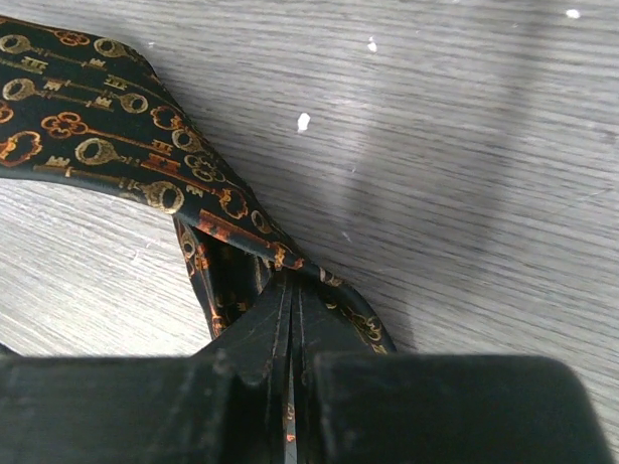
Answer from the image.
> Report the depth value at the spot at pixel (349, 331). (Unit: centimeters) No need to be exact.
9 centimeters
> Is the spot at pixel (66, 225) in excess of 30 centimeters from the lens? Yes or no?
No
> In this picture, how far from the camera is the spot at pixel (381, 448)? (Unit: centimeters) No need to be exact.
3 centimeters
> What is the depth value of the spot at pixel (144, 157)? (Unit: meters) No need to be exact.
0.13 meters
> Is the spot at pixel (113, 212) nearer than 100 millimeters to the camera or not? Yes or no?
No
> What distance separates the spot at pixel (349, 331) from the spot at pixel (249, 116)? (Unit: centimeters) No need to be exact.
8 centimeters
